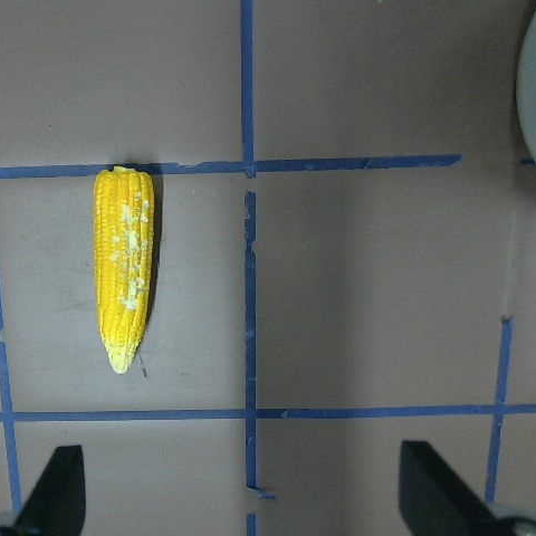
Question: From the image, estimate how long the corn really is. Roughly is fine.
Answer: 183 millimeters.

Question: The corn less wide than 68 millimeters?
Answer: Yes.

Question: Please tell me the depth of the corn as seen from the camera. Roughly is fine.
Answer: 425 millimeters.

